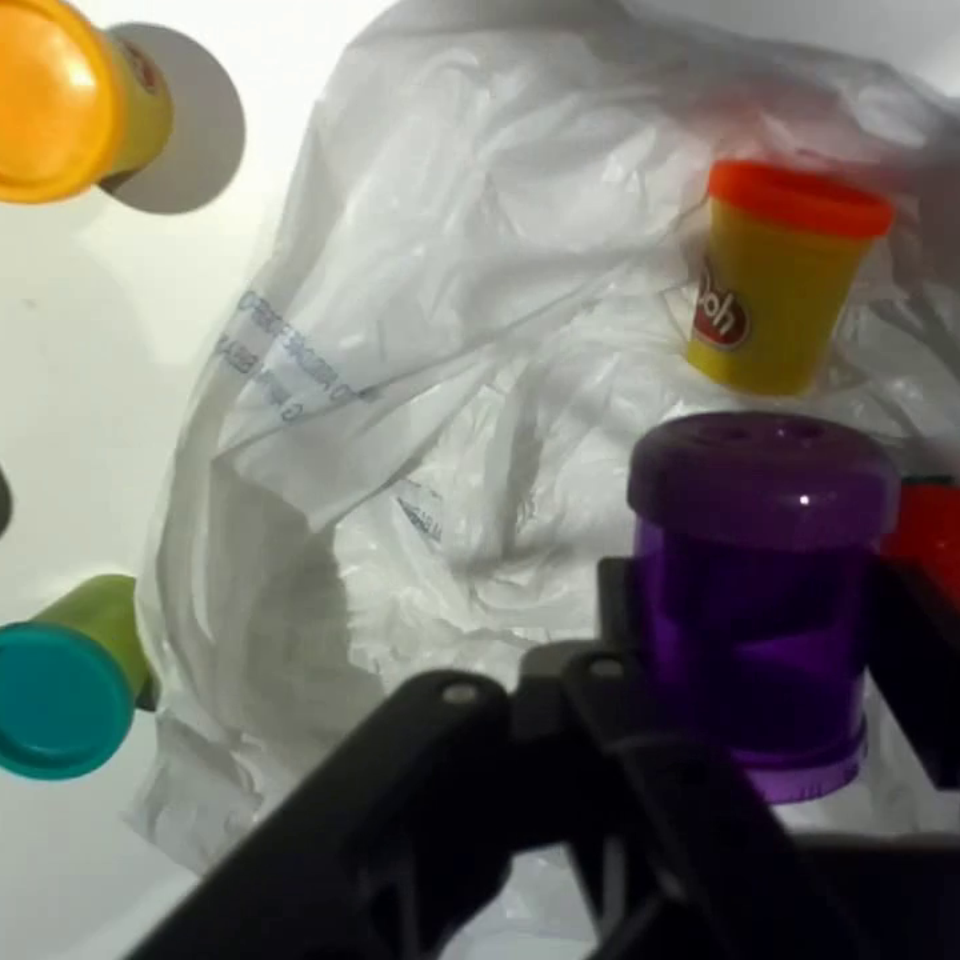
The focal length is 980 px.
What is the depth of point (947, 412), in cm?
30.1
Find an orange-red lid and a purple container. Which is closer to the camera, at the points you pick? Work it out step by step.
Orange-red lid: at (791, 198), depth ~ 26.3 cm
Purple container: at (762, 488), depth ~ 15.0 cm
Compare the depths: 15.0 < 26.3
Closer: purple container
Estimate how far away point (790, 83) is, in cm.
25.3
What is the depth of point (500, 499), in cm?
31.4
